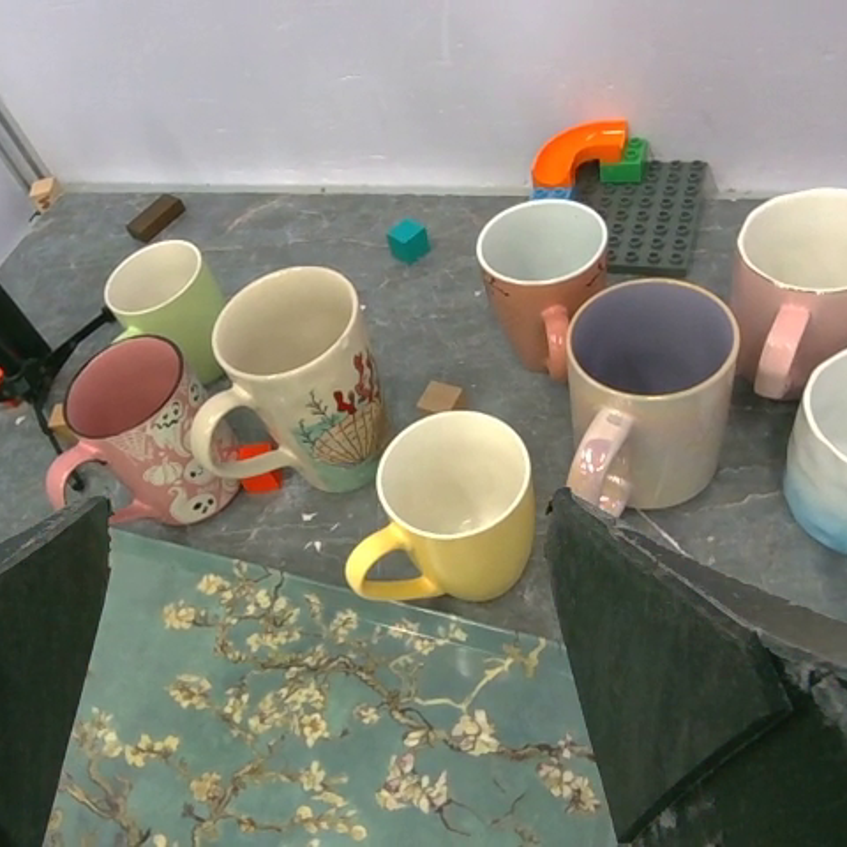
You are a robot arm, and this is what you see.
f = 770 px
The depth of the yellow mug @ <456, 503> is 44.9cm.
